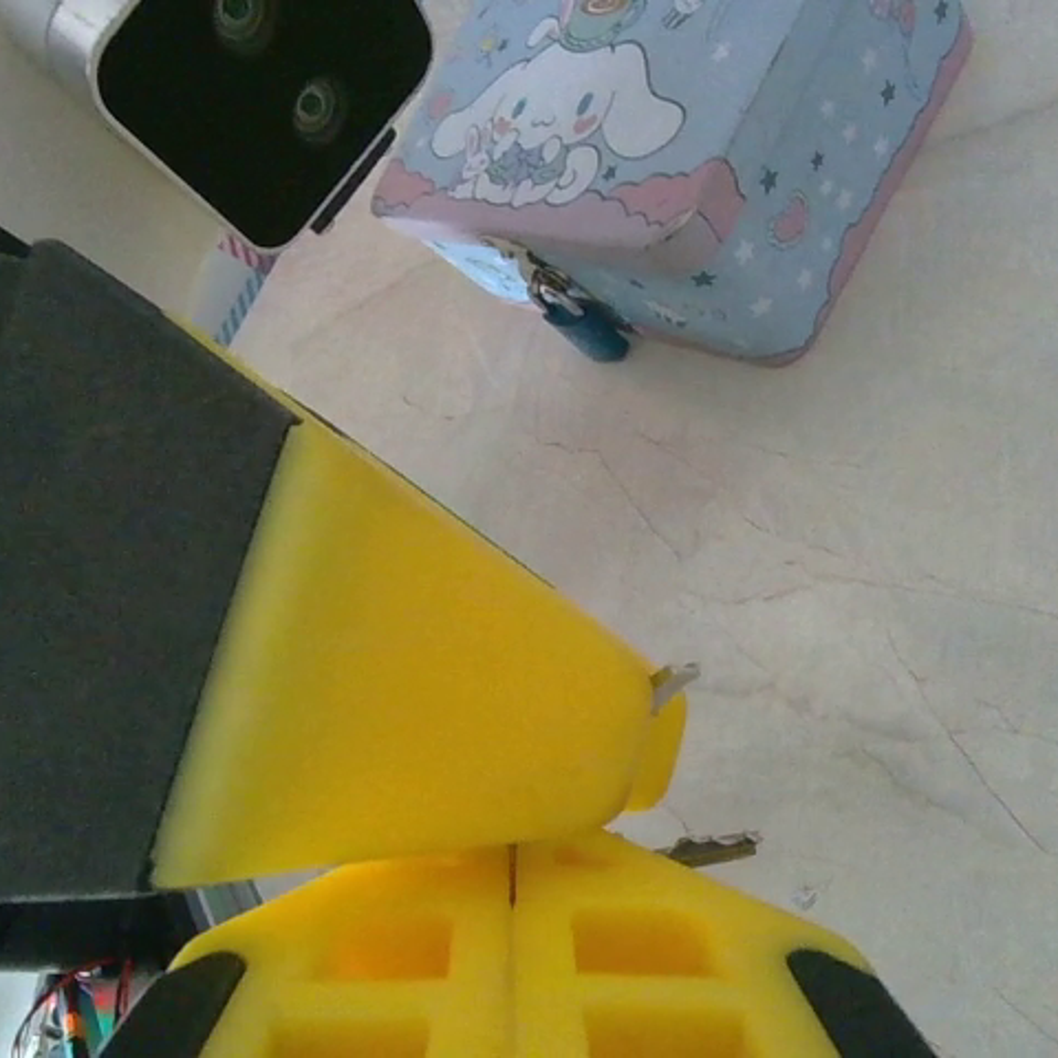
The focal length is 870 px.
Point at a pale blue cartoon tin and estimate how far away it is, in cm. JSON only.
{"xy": [728, 155], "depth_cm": 22.1}
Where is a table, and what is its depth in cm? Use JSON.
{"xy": [953, 552], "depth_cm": 22.1}
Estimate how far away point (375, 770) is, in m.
0.062
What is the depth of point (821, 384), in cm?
26.4
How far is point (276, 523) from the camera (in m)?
0.060
